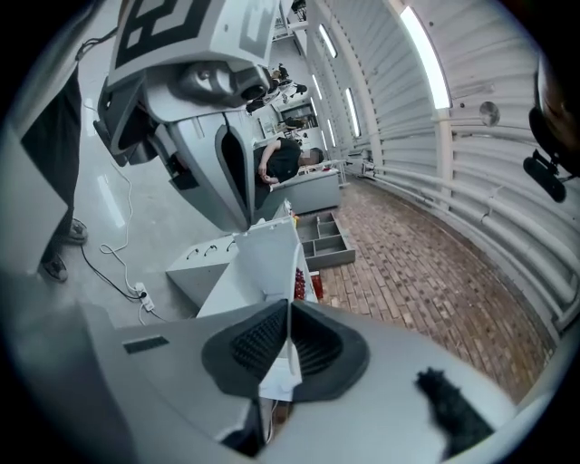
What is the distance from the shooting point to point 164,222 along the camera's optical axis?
80.0cm

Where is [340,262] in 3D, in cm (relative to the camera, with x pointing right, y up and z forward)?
(40.3, -24.8, 108.9)

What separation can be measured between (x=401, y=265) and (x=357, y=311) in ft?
1.708

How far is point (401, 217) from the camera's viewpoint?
1.400 m

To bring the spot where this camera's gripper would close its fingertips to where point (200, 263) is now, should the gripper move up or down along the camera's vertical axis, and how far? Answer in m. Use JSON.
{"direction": "down", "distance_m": 0.120}

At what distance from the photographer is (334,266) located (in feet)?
3.623

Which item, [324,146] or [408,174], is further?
[324,146]

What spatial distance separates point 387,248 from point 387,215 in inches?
26.83

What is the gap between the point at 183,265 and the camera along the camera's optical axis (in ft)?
2.401

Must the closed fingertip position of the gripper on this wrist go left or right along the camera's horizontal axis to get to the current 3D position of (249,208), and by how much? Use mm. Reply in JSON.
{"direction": "left", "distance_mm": 32}

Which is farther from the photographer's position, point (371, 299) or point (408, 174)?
point (408, 174)

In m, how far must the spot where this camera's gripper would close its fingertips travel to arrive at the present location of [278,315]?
0.017

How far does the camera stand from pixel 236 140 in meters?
0.094

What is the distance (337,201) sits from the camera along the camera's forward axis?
6.852 ft

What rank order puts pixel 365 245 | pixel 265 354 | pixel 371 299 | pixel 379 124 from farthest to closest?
pixel 379 124
pixel 365 245
pixel 371 299
pixel 265 354

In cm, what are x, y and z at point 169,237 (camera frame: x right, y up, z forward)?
(-91.4, -4.0, 82.0)

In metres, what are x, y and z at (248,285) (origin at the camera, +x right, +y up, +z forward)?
(-0.182, -0.226, 0.545)

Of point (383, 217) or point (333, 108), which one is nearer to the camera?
point (383, 217)

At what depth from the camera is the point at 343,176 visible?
321.8 cm

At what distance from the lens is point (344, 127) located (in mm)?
3797

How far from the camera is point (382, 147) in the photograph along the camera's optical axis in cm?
241.5

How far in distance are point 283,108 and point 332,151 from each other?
8.087ft

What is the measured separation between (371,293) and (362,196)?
199.4 centimetres

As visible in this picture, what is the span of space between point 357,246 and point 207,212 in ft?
4.409

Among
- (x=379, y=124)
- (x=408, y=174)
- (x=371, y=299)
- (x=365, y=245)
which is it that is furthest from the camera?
(x=379, y=124)

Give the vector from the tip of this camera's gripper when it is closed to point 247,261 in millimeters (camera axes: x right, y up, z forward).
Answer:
(-176, -68, 444)

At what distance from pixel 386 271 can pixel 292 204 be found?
5.296 feet
